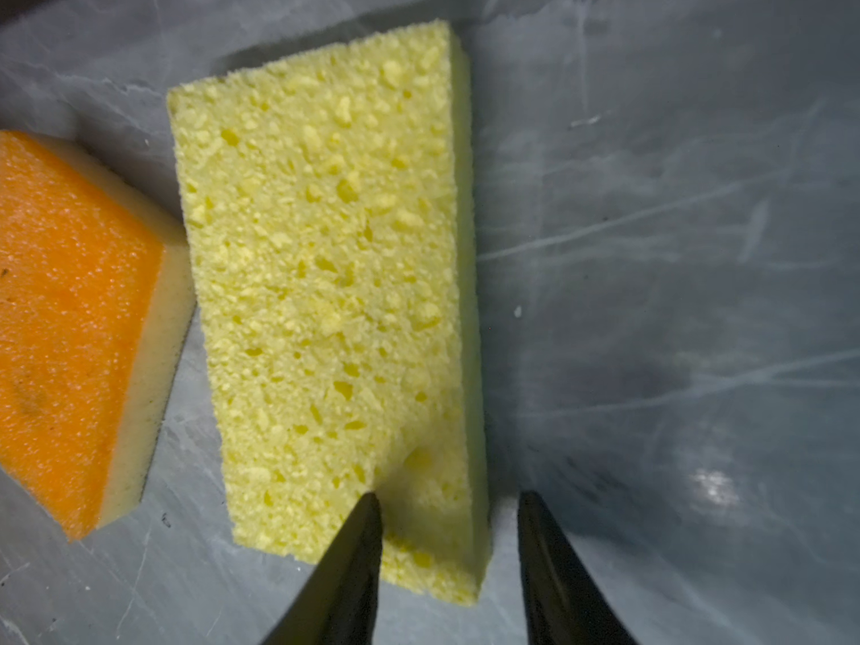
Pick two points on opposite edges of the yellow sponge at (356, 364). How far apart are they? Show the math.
Real span ≈ 12.3 cm
Endpoints: (313, 51), (386, 579)
Span in pixels = √((386 - 313)² + (579 - 51)²) = 533 px
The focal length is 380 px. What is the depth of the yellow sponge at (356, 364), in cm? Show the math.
Depth = focal length · real span / span in pixels = 380 · 12.3 / 533 = 8.8 cm
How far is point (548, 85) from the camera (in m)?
0.08
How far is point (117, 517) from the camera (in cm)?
14.9
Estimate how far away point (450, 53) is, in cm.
7.5
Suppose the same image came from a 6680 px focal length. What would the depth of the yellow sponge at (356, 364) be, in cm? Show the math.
Depth = focal length · real span / span in pixels = 6680 · 12.3 / 533 = 154.2 cm
